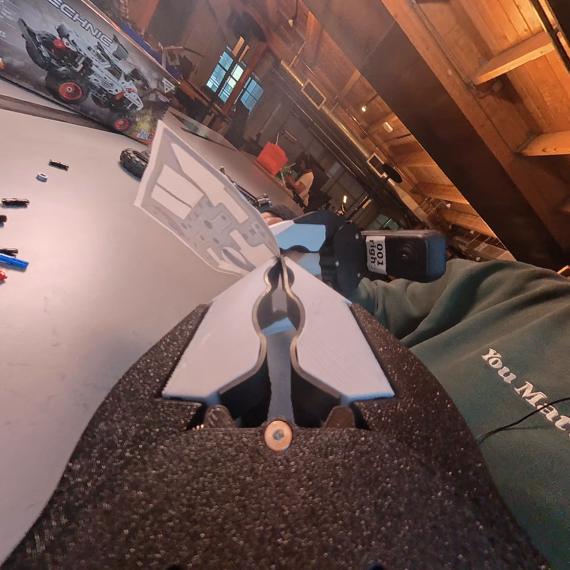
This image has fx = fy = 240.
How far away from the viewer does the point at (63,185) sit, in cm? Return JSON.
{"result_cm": 25.5}
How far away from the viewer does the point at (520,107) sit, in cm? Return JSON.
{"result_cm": 318.4}
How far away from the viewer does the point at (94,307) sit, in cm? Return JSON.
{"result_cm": 18.0}
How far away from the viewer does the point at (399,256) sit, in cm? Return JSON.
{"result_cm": 22.3}
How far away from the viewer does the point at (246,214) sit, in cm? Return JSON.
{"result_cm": 13.4}
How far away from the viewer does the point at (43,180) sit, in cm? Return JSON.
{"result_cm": 23.8}
